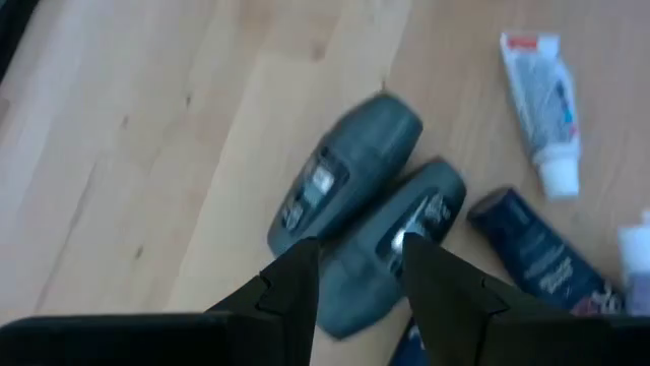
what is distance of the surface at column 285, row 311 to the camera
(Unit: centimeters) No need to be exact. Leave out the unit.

6

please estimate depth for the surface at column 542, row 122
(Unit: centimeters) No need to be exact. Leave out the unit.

18

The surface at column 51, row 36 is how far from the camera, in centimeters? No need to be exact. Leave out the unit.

26

